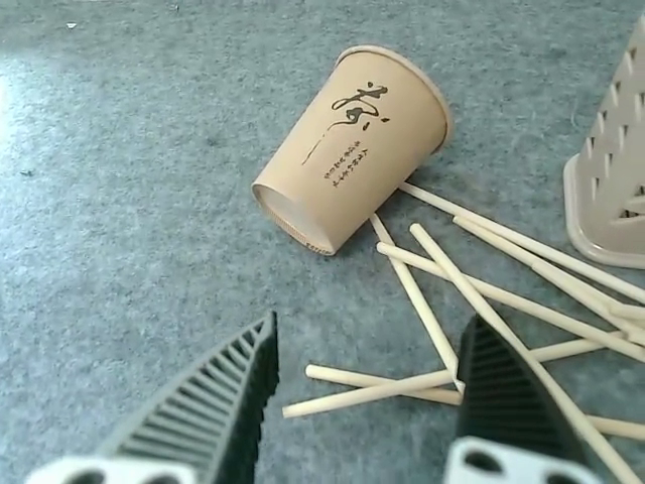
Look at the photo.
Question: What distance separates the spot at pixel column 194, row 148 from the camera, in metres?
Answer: I'd estimate 0.280 m.

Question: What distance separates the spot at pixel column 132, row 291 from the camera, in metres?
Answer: I'd estimate 0.235 m.

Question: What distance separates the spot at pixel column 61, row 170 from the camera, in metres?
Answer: I'd estimate 0.286 m.

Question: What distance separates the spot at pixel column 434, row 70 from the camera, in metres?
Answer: I'd estimate 0.277 m.

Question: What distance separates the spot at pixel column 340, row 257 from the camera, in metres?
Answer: I'd estimate 0.224 m.

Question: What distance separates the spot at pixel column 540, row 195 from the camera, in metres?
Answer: I'd estimate 0.222 m.

